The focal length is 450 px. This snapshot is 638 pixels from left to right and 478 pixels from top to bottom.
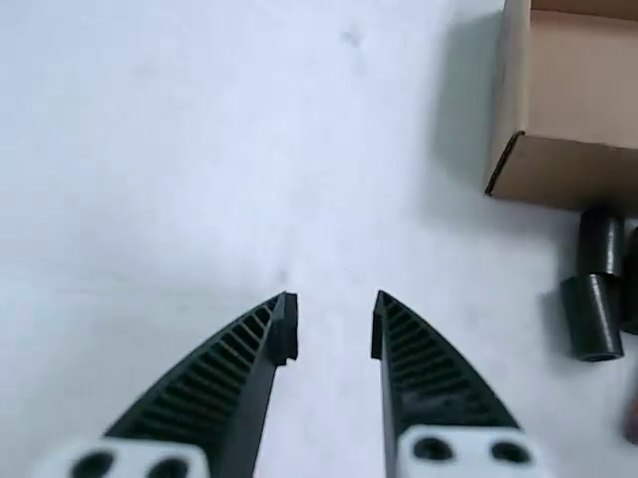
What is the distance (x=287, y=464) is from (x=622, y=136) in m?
0.246

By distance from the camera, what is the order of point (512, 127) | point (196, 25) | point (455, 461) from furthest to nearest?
point (196, 25), point (512, 127), point (455, 461)

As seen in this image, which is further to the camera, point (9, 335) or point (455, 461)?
point (9, 335)

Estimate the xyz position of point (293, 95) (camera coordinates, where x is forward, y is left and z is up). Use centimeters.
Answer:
(29.0, 1.7, 9.2)

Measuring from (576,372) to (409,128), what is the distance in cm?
15.5

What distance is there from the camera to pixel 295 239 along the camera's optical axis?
0.782 ft

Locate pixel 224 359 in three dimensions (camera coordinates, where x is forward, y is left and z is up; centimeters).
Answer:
(10.3, 2.2, -2.8)

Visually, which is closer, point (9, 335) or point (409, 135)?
point (9, 335)

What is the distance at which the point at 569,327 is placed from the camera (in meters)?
0.199

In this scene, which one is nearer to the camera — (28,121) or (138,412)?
(138,412)

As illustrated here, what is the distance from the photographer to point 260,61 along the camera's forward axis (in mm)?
308

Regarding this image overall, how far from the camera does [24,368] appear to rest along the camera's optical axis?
215 mm

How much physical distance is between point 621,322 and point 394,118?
160 mm

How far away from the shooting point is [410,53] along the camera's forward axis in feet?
0.986

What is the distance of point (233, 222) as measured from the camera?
246mm

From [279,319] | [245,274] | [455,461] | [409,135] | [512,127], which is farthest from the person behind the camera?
[409,135]

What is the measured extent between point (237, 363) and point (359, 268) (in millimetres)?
131

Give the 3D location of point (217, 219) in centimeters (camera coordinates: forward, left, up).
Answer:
(24.8, 5.6, 1.0)

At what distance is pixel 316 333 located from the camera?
8.40 inches

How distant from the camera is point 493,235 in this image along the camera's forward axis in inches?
9.10

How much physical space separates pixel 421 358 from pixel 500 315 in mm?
129

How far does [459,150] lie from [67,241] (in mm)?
225

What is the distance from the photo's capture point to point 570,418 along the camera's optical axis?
0.187m
